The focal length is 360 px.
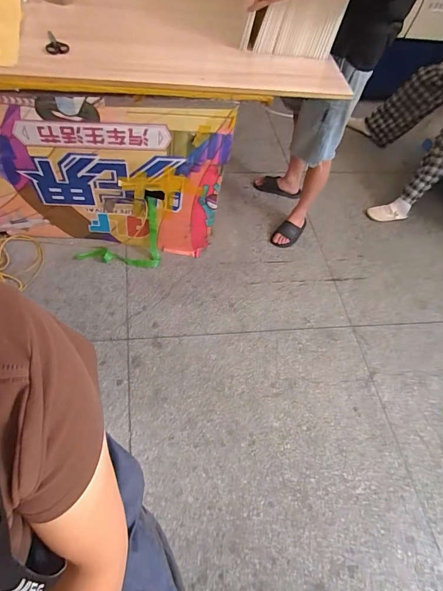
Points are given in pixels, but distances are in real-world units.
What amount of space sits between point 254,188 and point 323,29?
881mm

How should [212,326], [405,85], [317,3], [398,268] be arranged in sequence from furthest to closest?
[405,85]
[398,268]
[212,326]
[317,3]

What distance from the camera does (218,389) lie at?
52.67 inches

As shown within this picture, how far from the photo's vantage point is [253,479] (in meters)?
1.18

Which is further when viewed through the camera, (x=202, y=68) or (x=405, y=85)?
(x=405, y=85)

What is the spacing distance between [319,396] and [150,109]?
1.16 meters

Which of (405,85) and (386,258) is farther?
(405,85)

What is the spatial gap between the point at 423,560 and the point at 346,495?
268mm

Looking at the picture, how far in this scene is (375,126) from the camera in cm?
230.5

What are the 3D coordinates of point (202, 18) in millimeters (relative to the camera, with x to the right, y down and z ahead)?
(-79, -971, 1300)

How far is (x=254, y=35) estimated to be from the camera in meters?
1.19

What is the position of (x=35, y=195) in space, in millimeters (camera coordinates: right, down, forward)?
(-742, -385, 1352)

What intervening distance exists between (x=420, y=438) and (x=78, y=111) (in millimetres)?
1608

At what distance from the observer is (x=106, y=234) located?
1607 mm

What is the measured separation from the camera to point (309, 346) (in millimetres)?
1501

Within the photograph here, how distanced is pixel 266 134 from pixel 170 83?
1.32 m

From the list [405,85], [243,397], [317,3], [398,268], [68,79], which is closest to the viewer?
[68,79]

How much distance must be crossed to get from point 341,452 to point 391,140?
1870 mm

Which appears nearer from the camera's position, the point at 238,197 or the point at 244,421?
the point at 244,421

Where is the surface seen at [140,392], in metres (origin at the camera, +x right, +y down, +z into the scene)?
(-0.312, 0.368, 1.281)

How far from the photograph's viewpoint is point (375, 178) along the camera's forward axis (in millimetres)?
2157

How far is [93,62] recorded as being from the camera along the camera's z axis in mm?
1032

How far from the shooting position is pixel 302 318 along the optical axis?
1.57 metres
